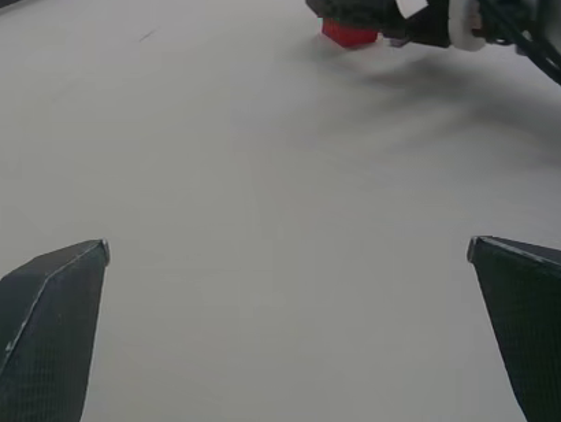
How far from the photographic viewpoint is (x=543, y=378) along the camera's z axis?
0.269 feet

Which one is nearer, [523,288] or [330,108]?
[523,288]

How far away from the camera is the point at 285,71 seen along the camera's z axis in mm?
370

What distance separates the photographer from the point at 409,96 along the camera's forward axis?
0.353 metres

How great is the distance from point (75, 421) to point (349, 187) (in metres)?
0.221

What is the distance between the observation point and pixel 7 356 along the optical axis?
0.058 meters

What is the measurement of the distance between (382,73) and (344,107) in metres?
0.054

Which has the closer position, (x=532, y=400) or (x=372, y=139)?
(x=532, y=400)

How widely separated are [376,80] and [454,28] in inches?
2.27

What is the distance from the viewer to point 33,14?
422 millimetres

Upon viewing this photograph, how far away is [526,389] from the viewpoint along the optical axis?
87 mm

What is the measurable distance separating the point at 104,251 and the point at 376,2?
310mm

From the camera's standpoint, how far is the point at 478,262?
10.4 centimetres

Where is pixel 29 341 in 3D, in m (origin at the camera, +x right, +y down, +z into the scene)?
(-0.030, 0.016, 0.063)

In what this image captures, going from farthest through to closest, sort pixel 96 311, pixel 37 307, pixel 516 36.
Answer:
1. pixel 516 36
2. pixel 96 311
3. pixel 37 307

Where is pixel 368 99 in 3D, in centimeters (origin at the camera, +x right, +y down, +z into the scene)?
(5.5, -7.1, 34.9)

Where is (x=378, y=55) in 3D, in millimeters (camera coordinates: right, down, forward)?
(69, -111, 393)

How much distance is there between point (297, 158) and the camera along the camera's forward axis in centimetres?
30.0

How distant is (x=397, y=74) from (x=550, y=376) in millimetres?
317

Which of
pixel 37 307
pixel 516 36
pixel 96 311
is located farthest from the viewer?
pixel 516 36

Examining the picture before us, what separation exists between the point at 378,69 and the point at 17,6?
0.301 metres

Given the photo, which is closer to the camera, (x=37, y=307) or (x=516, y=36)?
(x=37, y=307)

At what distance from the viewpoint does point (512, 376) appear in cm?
9.2
